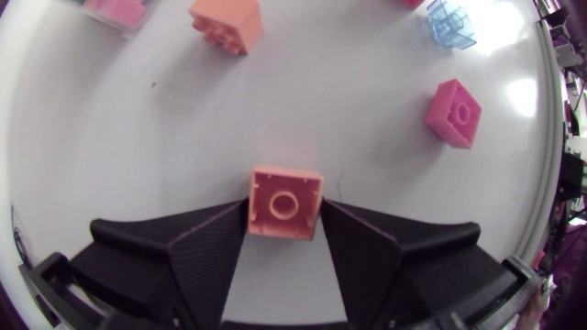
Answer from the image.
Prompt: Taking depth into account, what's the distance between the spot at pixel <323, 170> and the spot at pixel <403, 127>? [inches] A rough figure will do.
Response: 2 in.

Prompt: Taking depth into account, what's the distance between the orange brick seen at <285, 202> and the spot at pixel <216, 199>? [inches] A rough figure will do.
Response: 2 in.

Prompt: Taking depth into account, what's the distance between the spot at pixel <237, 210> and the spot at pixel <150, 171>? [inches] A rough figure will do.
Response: 3 in.

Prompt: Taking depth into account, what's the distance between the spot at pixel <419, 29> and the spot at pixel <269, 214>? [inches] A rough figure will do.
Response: 6 in.

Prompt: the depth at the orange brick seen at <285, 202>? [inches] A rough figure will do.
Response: 4 in.

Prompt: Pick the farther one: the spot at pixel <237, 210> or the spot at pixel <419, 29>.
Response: The spot at pixel <419, 29>.

